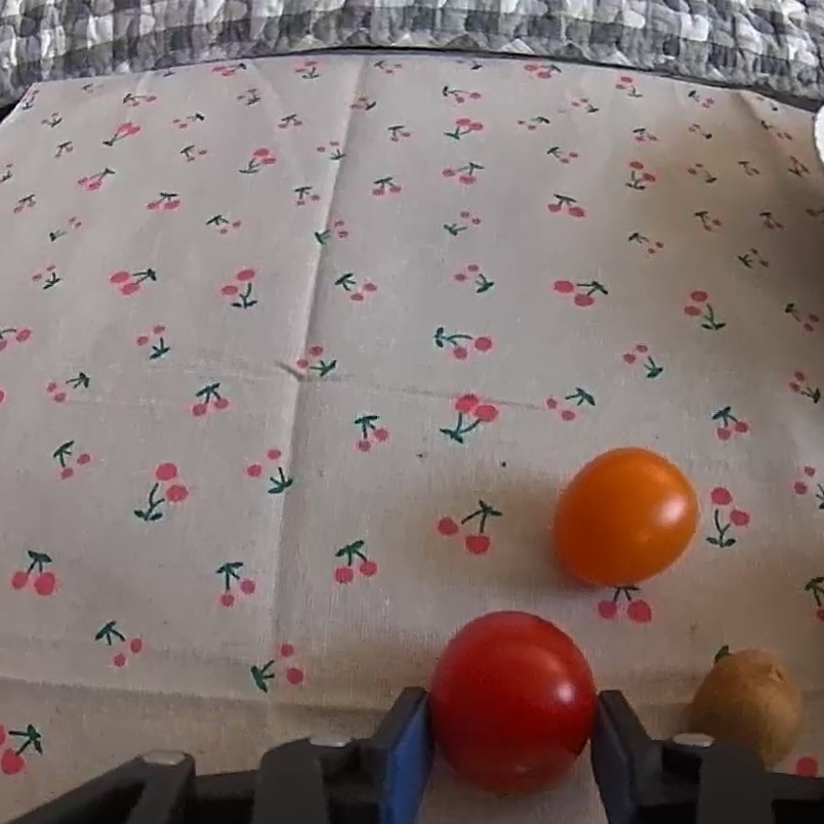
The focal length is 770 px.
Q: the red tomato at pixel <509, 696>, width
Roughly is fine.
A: ~3 centimeters
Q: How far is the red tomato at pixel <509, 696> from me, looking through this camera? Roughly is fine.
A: ~14 centimeters
